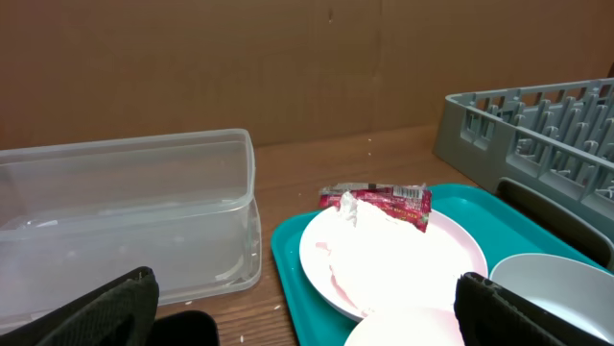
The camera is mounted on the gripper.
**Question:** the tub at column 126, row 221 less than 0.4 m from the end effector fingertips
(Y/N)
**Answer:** Y

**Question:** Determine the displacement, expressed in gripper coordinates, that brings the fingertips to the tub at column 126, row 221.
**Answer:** 0.145 m left / 0.071 m down / 0.134 m forward

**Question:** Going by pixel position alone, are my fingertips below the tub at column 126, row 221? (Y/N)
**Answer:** Y

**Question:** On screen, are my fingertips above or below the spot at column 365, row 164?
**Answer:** below

